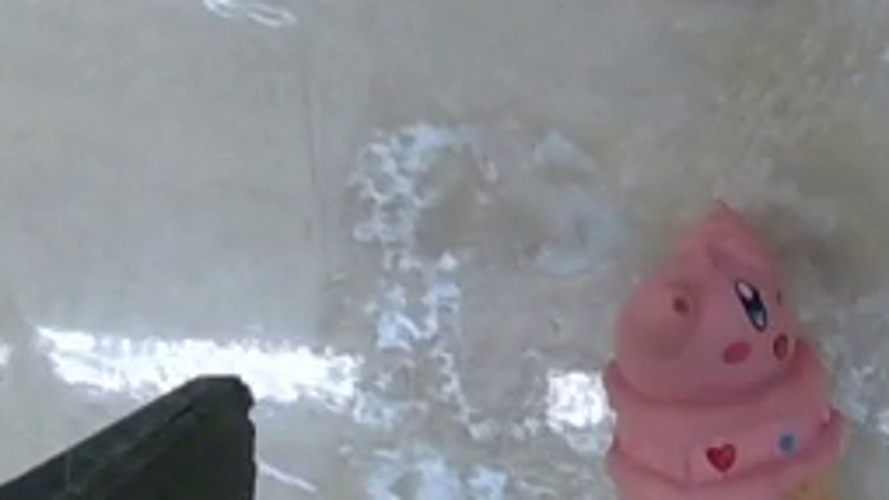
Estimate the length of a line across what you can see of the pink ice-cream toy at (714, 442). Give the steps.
Real size ≈ 3.6 cm
Opposite edges: (609, 448), (840, 437)
Apparent size = √((840 - 609)² + (448 - 437)²) = 231 px
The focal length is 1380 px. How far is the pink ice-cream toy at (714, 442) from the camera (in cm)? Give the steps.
Distance from the camera = focal length × real size / apparent size = 1380 × 3.6 / 231 = 21.5 cm
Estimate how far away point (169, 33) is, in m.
0.24
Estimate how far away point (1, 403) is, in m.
0.26
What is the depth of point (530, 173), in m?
0.24
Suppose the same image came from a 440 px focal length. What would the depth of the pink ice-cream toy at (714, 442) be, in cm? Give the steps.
Distance from the camera = focal length × real size / apparent size = 440 × 3.6 / 231 = 6.9 cm
